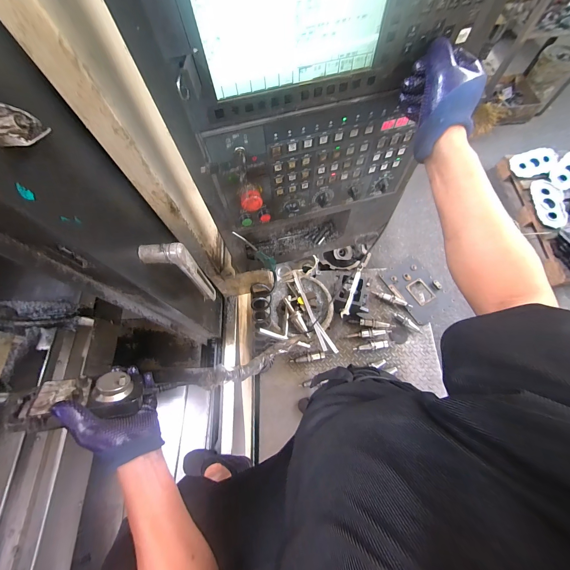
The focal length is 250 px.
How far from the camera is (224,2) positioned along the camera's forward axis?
0.252 metres

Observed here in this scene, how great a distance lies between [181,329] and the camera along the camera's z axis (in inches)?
30.20

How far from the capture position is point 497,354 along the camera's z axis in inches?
9.59

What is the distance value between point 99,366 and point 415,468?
3.763 ft

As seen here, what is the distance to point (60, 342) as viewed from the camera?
0.894 m

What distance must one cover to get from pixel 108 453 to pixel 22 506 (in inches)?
30.55

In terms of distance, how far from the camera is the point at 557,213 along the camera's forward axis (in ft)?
5.088

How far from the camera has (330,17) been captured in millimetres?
281

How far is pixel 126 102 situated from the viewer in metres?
0.369

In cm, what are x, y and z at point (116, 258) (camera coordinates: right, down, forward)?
(-29.5, -4.7, 44.0)

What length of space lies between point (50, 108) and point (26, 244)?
0.173 m

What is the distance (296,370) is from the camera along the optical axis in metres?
1.337

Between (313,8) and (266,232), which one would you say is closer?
(313,8)

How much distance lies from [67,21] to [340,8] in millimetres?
297

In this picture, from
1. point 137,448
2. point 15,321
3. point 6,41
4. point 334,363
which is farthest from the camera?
point 334,363

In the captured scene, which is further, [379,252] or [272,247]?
[379,252]

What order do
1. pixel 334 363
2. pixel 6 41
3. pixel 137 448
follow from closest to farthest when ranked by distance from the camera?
pixel 6 41 → pixel 137 448 → pixel 334 363

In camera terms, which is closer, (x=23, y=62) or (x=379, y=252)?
(x=23, y=62)

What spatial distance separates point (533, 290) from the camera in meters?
0.304

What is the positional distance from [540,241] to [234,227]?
2044 mm

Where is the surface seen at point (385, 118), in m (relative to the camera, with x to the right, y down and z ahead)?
(0.164, -0.273, 0.413)

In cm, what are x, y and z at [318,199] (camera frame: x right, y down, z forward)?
(7.3, -18.8, 55.0)

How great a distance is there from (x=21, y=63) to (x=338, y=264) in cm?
145.6
